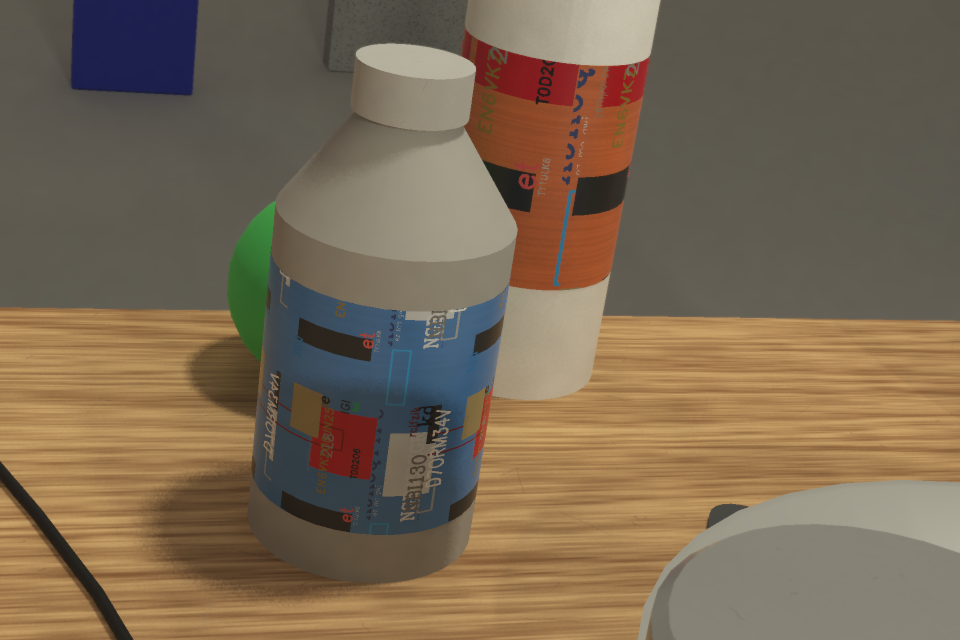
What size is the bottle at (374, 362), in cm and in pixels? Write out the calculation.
True size ≈ 14.0 cm
Opposite edges: (342, 579), (421, 46)
Size in the image = sqrt((421 - 342)^2 + (579 - 46)^2) = 539 px
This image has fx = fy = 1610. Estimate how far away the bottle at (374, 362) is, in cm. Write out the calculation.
Depth = focal length * true size / size in the image = 1610 * 14.0 / 539 = 41.8 cm
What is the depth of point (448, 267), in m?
0.391
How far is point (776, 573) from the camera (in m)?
0.228
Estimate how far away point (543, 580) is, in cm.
43.7
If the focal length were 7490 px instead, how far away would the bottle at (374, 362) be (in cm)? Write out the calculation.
Depth = focal length * true size / size in the image = 7490 * 14.0 / 539 = 194.5 cm
